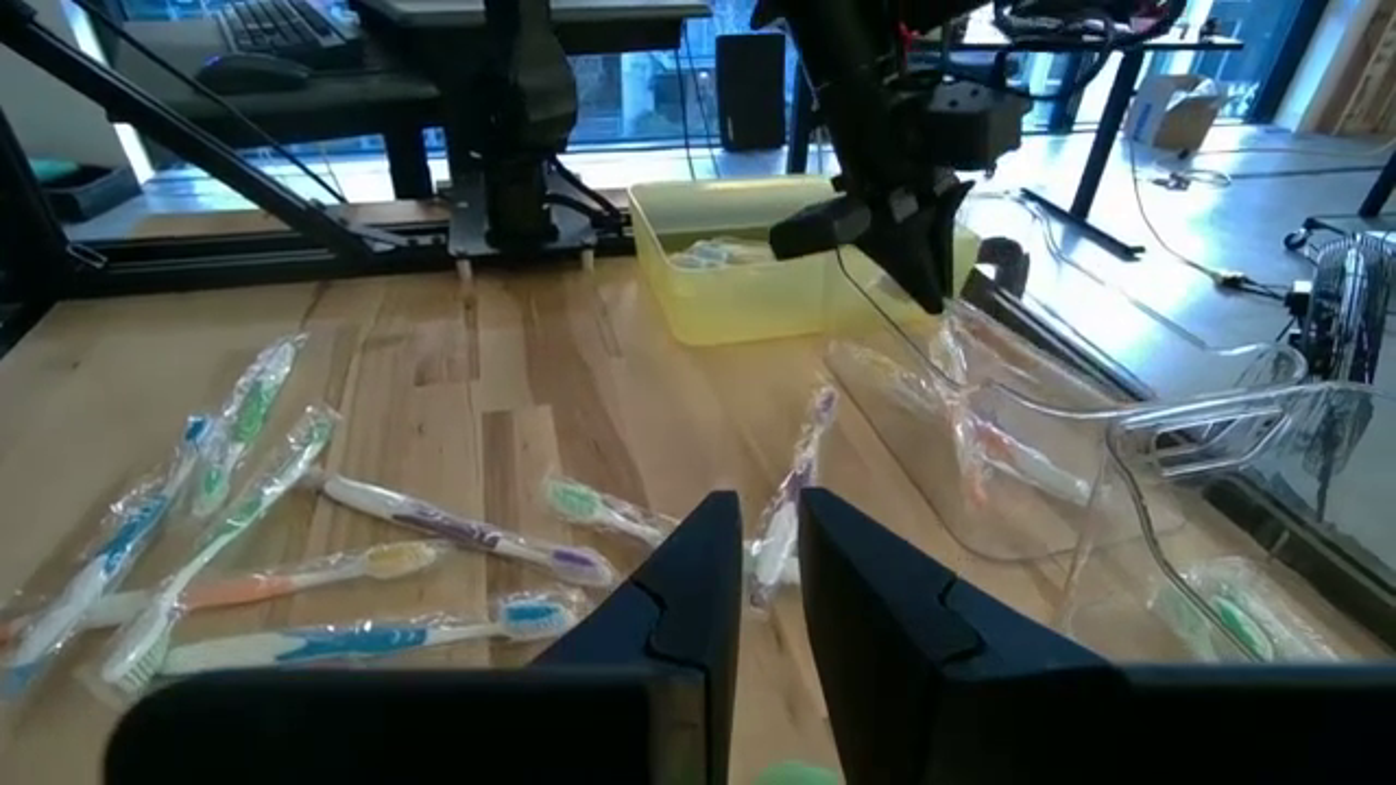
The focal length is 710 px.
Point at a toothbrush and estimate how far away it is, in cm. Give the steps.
Location: (535, 620)
Edges: (167, 659), (575, 615)
Size in pixels = √((575 − 167)² + (659 − 615)²) = 410 px
Real size ≈ 17.1 cm
Depth = focal length × real size ÷ size in pixels = 710 × 17.1 ÷ 410 = 29.6 cm
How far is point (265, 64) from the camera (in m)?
0.83
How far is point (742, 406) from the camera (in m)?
0.47
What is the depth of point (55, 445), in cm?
40.6
